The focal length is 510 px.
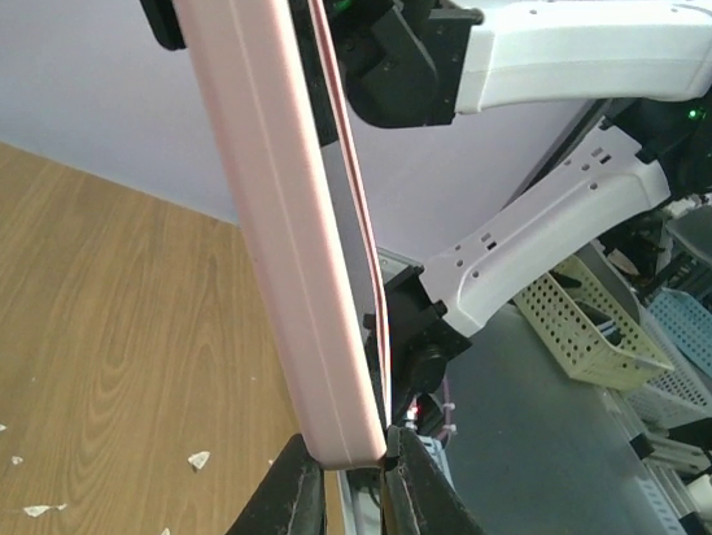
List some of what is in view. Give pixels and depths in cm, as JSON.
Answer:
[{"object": "pink phone case", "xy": [284, 222], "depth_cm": 6.8}]

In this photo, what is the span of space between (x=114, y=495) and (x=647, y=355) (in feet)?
2.794

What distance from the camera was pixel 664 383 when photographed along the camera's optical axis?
99.9cm

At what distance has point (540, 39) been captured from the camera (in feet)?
0.904

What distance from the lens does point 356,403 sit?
0.253 feet

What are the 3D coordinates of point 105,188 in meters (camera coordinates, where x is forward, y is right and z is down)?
(0.567, -0.281, -0.088)

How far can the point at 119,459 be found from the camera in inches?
13.78

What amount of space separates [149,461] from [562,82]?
370 mm

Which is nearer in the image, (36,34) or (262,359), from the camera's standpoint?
(262,359)

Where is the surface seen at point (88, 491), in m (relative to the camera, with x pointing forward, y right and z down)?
(0.324, -0.174, 0.146)

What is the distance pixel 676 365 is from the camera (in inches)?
42.48

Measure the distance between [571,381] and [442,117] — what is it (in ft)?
2.153

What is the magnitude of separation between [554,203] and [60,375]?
397 millimetres

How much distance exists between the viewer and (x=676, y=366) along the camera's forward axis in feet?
3.514

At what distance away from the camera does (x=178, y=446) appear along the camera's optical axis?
0.380 m

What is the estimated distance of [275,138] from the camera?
0.210 feet

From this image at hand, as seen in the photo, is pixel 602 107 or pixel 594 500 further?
pixel 602 107

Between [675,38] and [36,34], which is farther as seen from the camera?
[36,34]
